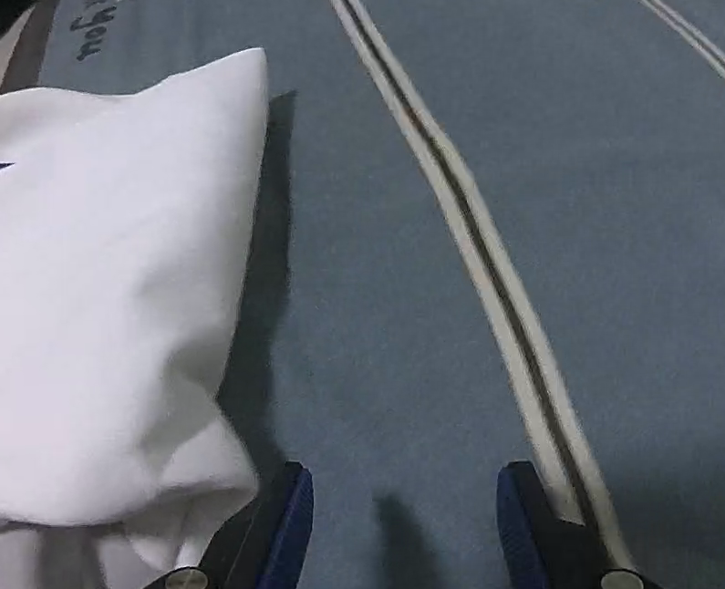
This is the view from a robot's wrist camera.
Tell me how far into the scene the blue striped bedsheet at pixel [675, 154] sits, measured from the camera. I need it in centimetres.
20.5 centimetres

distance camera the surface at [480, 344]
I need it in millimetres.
182 millimetres

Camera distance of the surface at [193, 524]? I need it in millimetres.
156 millimetres

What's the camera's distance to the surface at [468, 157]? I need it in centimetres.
22.5 centimetres

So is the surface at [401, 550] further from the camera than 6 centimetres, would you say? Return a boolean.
True

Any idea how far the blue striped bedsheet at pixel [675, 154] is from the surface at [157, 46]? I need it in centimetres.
31.6 centimetres

